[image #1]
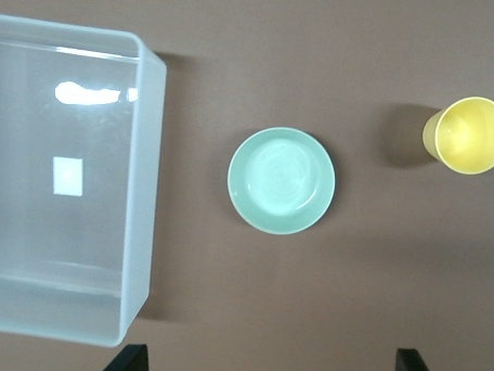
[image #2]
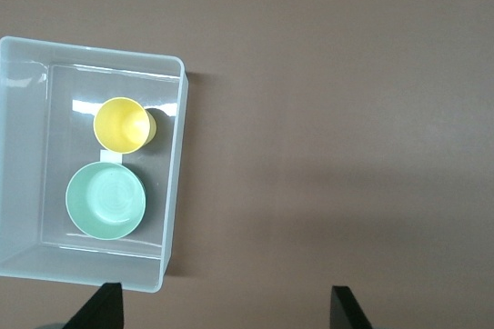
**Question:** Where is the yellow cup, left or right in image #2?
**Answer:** left

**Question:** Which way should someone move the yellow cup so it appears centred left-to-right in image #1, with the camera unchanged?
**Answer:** left

